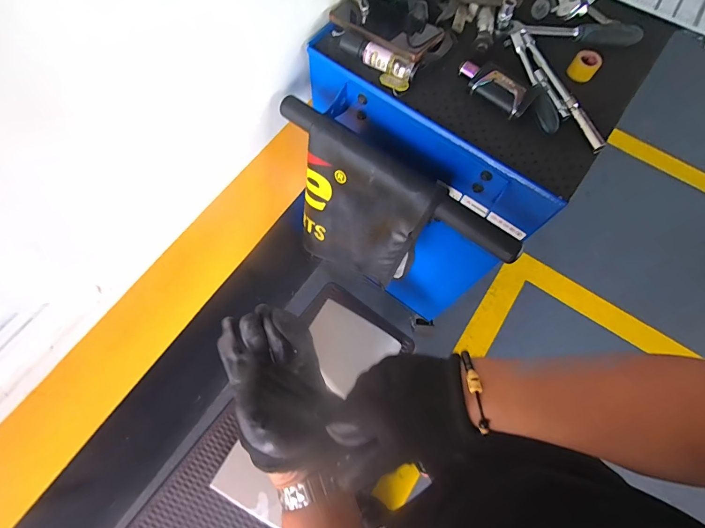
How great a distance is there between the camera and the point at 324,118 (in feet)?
1.883

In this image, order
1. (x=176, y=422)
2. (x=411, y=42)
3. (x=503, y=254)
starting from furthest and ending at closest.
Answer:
(x=176, y=422), (x=411, y=42), (x=503, y=254)

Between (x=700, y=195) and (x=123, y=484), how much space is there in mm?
2555

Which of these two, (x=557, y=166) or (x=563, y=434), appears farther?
(x=557, y=166)

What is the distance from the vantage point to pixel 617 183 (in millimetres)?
1724

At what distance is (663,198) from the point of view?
5.414ft

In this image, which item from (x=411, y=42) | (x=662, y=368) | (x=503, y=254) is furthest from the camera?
(x=411, y=42)

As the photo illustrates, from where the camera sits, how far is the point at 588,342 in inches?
55.23

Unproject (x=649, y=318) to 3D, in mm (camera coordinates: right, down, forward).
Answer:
(1403, 255, 1759)

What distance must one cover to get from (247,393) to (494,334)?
4.053 feet

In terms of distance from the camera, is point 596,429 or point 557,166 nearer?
point 596,429

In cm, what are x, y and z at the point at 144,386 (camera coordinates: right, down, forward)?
(-77.9, 46.0, 139.3)

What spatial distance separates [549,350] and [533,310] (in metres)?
0.157

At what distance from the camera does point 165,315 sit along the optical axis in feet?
2.549

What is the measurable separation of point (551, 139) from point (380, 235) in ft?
0.953

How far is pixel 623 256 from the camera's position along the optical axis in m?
1.774

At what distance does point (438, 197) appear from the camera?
21.25 inches

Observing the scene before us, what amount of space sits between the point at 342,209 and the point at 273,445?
0.417 metres

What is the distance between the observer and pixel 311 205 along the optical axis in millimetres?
690

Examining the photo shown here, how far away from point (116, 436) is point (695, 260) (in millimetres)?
2370

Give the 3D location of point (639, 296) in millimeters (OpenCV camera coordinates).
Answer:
(1370, 155, 1779)

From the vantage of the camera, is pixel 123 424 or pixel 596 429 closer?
pixel 596 429

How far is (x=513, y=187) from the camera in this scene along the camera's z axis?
540 millimetres
